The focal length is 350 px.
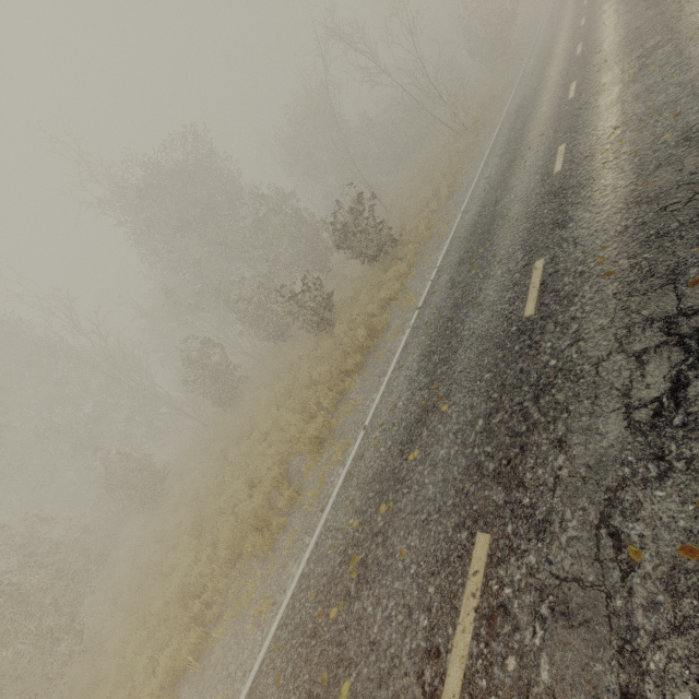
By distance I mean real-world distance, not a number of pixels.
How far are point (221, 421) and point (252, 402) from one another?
442 centimetres

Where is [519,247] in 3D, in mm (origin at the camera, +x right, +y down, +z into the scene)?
(3601, -2165, 7410)

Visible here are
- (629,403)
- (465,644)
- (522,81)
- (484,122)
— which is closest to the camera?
(465,644)

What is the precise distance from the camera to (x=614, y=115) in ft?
26.4

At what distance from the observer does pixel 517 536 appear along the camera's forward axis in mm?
3584

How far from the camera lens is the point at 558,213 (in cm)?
707

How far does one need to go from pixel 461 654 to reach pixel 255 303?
19.4 metres

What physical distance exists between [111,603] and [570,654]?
659 inches

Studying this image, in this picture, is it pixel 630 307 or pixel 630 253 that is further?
pixel 630 253

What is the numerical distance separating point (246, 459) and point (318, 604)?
8.38 m

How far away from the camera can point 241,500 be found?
10711 mm

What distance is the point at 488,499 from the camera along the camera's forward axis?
4.10 meters

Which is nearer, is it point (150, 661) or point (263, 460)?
point (150, 661)

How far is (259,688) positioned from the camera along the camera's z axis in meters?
5.07

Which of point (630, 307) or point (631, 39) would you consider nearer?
point (630, 307)

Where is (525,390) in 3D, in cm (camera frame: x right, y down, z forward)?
(239, 56, 474)

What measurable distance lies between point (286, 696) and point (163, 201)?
24.1 meters

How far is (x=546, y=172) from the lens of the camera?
882 centimetres

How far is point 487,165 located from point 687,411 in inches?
521

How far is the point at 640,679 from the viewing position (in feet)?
7.77

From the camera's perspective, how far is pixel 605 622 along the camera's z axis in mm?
2682

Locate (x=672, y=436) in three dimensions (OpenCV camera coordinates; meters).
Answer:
(2.91, 0.78, 3.15)

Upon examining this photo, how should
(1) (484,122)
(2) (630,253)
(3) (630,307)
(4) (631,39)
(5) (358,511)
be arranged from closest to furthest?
1. (3) (630,307)
2. (2) (630,253)
3. (5) (358,511)
4. (4) (631,39)
5. (1) (484,122)
